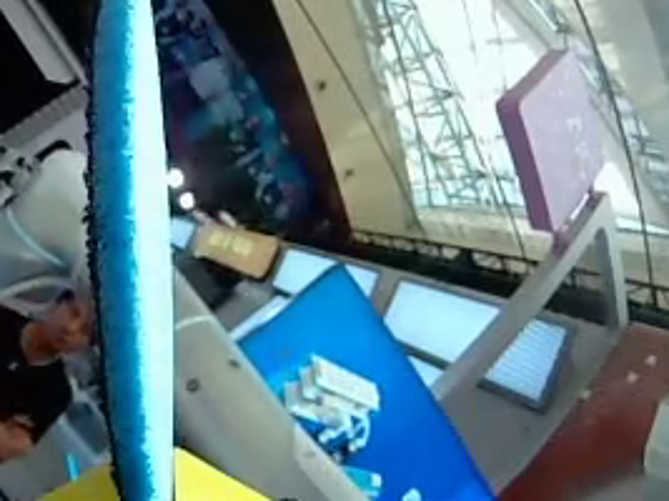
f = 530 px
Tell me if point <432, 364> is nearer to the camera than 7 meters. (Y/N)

Y

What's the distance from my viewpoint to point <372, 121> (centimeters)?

563.8 centimeters

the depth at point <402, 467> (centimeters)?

149.9 centimeters

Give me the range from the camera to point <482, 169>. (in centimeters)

498.4 centimeters

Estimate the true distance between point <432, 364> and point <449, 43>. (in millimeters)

3131 millimeters

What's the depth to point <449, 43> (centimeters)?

486.6 centimeters

